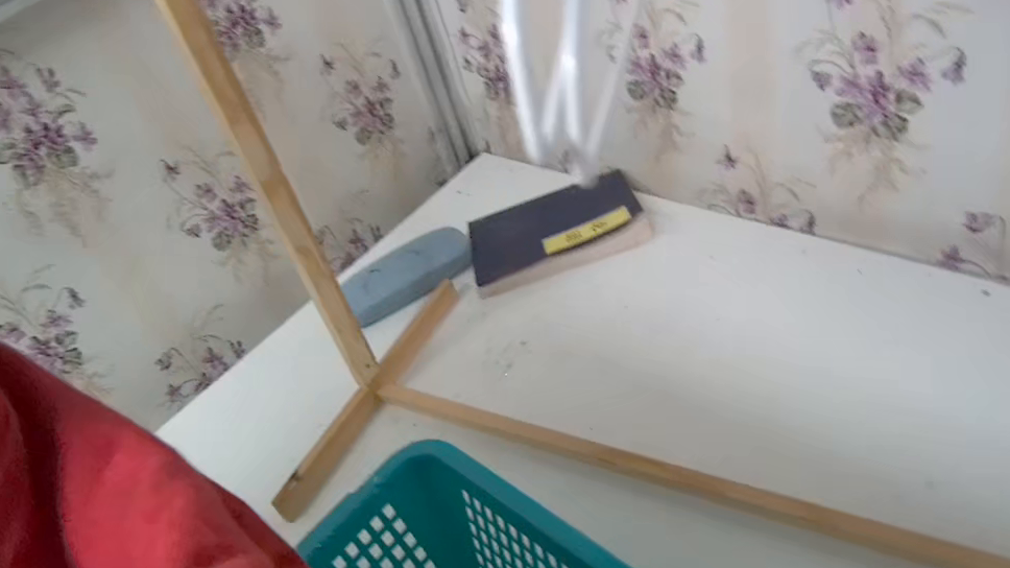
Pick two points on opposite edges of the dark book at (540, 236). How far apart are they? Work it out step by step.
Actual size: about 18.1 cm
Edge pixels: (473, 260), (639, 203)
Size in the image = sqrt((639 - 473)^2 + (260 - 203)^2) = 176 px
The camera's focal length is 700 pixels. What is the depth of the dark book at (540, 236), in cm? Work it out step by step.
Distance from the camera = focal length * actual size / size in the image = 700 * 18.1 / 176 = 72.0 cm
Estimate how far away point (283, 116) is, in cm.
82.4
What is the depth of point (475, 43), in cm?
86.4
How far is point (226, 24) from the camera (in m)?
0.75
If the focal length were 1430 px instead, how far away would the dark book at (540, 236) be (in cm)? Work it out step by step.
Distance from the camera = focal length * actual size / size in the image = 1430 * 18.1 / 176 = 147.1 cm
